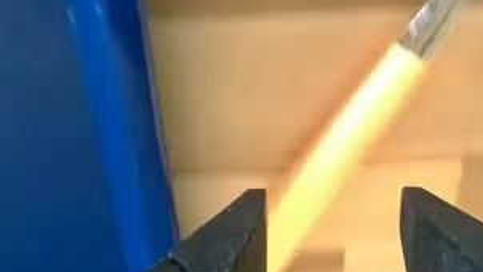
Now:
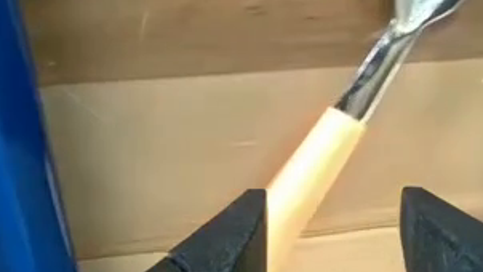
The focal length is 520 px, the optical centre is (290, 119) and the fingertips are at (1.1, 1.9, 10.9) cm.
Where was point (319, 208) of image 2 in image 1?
[382, 140]
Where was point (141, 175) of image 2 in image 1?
[227, 105]
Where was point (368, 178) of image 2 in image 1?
[428, 115]
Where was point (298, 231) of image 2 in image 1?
[362, 158]
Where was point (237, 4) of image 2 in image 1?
out of view
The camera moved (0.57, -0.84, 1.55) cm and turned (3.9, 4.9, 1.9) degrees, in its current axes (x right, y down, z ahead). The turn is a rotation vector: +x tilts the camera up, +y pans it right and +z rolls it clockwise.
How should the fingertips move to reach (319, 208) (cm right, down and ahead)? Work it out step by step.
In image 1: (382, 140)
Lens distortion: small
With the camera's turn undone = (382, 140) rotated by (-3.9, -4.9, -1.9) degrees = (338, 173)
Parallax in y = 173 - 208 = -35 px
Pixels from centre = 173 - 119 = 54 px
Depth = (focal length * move down - pixels from centre * move ahead) / parallax = (520 * (-0.84) - 54 * 1.55) / (-35) = (-436.8 - 83.7) / (-35) = -520.5 / (-35) = 14.9 cm
Right of the camera = (x - centre x) * depth / focal length = (319 - 290) * 14.9 / 520 = 0.8 cm
Down from the camera = (y - centre y) * depth / focal length = (208 - 119) * 14.9 / 520 = 2.6 cm
From the fingertips = (right, down, depth) - fingertips = (0.8, 2.6, 14.9) - (1.1, 1.9, 10.9) = (-0.3, 0.7, 4.0) cm
Would closing now pinch that exact spot? no
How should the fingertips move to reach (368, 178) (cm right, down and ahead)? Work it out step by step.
In image 1: (428, 115)
Lens distortion: small
With the camera's turn undone = (428, 115) rotated by (-3.9, -4.9, -1.9) degrees = (382, 146)
Parallax in y = 146 - 178 = -32 px
Pixels from centre = 146 - 119 = 27 px
Depth = (focal length * move down - pixels from centre * move ahead) / parallax = (520 * (-0.84) - 27 * 1.55) / (-32) = (-436.8 - 41.85) / (-32) = -478.65 / (-32) = 15.0 cm
Right of the camera = (x - centre x) * depth / focal length = (368 - 290) * 15.0 / 520 = 2.2 cm
Down from the camera = (y - centre y) * depth / focal length = (178 - 119) * 15.0 / 520 = 1.7 cm
From the fingertips = (right, down, depth) - fingertips = (2.2, 1.7, 15.0) - (1.1, 1.9, 10.9) = (1.1, -0.2, 4.1) cm
Would closing now pinch that exact spot? no
